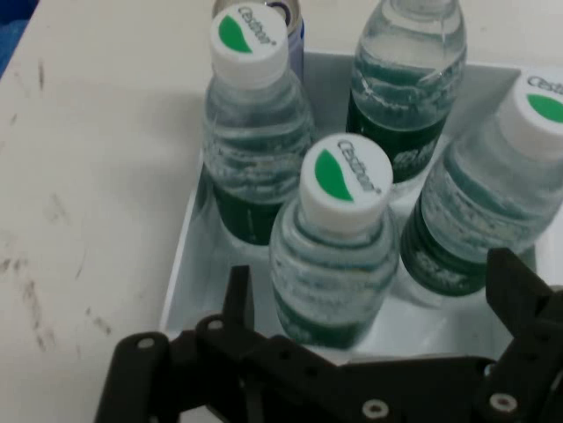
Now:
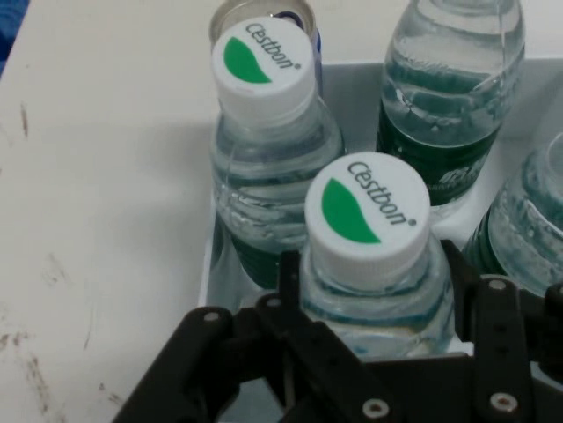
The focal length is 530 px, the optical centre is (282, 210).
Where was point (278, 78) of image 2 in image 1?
[258, 50]
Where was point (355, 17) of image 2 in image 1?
[346, 16]
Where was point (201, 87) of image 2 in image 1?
[201, 64]
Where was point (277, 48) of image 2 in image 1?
[260, 28]
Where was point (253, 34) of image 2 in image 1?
[243, 15]
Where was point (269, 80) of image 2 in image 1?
[251, 51]
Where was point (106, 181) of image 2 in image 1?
[108, 137]
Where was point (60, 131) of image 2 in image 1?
[71, 89]
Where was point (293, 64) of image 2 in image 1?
[270, 41]
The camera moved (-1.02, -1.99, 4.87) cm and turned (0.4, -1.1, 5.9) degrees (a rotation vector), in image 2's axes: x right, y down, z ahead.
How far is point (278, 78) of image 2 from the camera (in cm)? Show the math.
In image 1: (258, 50)
Lens distortion: small
Without the rotation = (258, 50) rotated by (-0.4, 1.1, -5.9) degrees = (252, 57)
Shift in x = 252 - 278 = -26 px
Pixels from centre = 252 - 282 = -30 px
Depth = (focal length * move right - pixels from centre * move ahead) / shift = (530 * (-1.02) - (-30) * 4.87) / (-26) = (-540.6 - (-146.1)) / (-26) = -394.5 / (-26) = 15.2 cm
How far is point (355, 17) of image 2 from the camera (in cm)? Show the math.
In image 1: (346, 16)
Lens distortion: small
Without the rotation = (346, 16) rotated by (-0.4, 1.1, -5.9) degrees = (336, 14)
Shift in x = 336 - 355 = -19 px
Pixels from centre = 336 - 282 = 54 px
Depth = (focal length * move right - pixels from centre * move ahead) / shift = (530 * (-1.02) - 54 * 4.87) / (-19) = (-540.6 - 262.98) / (-19) = -803.58 / (-19) = 42.3 cm
